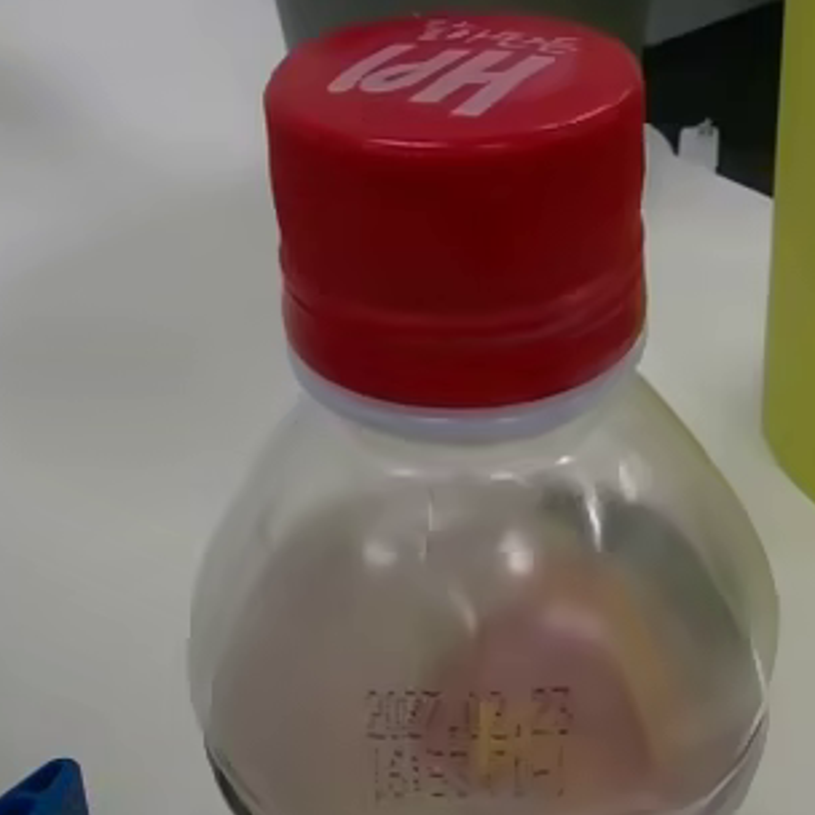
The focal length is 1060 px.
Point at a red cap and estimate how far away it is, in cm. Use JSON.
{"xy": [459, 202], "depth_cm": 7.6}
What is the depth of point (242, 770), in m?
0.11
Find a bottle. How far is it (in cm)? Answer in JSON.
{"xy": [481, 684], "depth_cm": 9.7}
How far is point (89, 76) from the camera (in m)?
0.70
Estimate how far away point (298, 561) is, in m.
0.10
